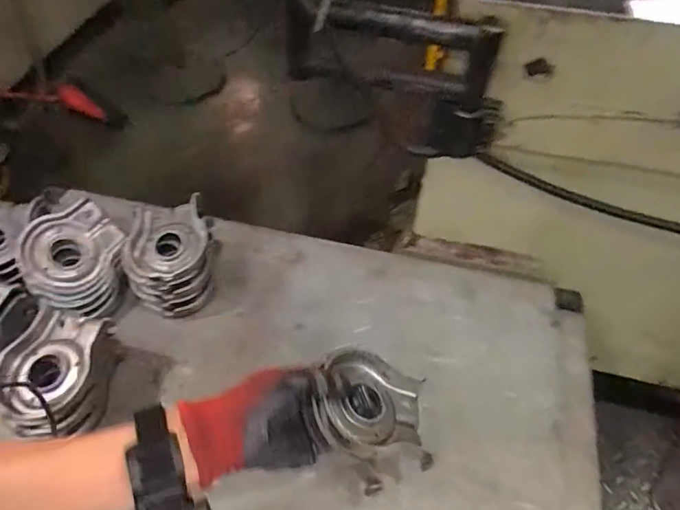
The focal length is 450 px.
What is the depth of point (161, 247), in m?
0.604
